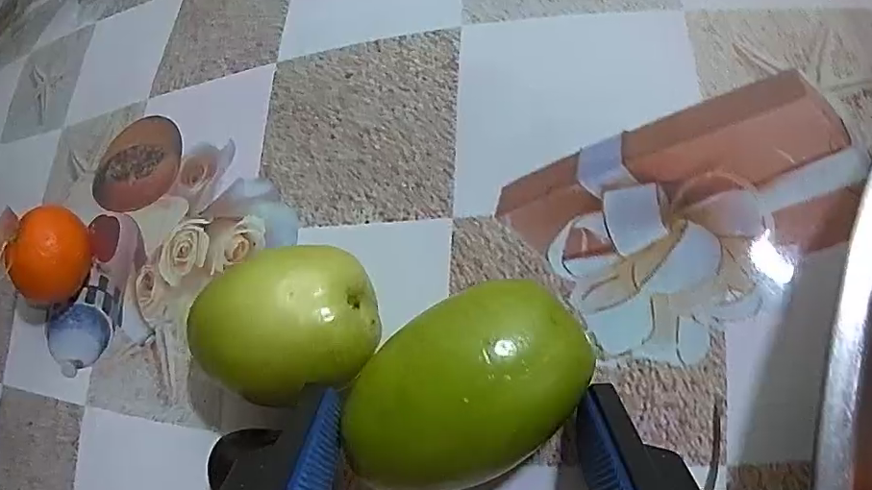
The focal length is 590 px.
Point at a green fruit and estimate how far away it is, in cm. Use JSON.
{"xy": [481, 378], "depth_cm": 10.6}
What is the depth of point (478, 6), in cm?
17.4
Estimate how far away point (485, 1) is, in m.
0.174
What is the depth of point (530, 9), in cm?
16.8
